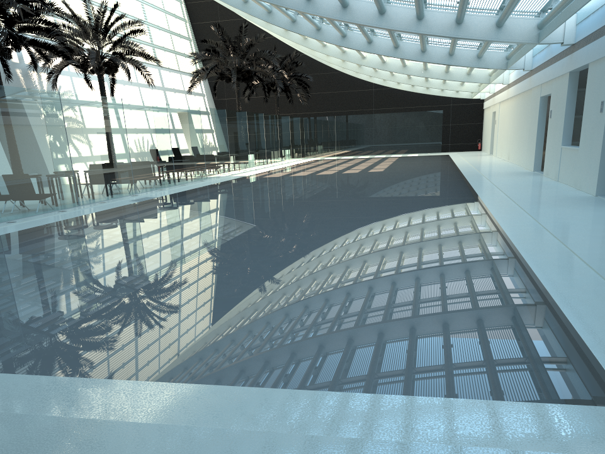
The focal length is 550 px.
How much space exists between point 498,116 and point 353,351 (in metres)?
28.2

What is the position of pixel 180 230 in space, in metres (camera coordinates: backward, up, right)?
(-9.68, -0.07, -2.12)

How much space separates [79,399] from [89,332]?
53.3 inches

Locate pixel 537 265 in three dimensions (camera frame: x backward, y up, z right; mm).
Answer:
(-6000, -415, 2557)

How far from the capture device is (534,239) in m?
7.40

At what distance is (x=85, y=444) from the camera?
256 cm

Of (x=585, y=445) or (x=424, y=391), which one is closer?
(x=585, y=445)

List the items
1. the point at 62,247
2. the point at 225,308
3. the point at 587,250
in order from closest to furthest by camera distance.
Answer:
1. the point at 225,308
2. the point at 587,250
3. the point at 62,247

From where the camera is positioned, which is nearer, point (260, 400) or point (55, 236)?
point (260, 400)

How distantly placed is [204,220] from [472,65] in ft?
44.2

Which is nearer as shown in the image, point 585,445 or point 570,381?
point 585,445

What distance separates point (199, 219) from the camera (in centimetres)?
1103

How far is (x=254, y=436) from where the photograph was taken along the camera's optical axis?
8.45 feet

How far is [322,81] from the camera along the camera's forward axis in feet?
132

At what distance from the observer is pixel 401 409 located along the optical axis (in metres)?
2.85

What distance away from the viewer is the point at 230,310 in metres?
4.87

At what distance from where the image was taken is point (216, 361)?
12.1 feet

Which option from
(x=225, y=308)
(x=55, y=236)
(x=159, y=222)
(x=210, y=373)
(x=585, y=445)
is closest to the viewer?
(x=585, y=445)

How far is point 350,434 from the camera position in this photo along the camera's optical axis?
2.59m

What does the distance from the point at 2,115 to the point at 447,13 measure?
414 inches

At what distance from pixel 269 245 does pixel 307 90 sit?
3116 centimetres

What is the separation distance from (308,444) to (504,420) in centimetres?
103

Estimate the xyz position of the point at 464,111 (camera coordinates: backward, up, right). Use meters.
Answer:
(-38.50, 7.47, 10.73)
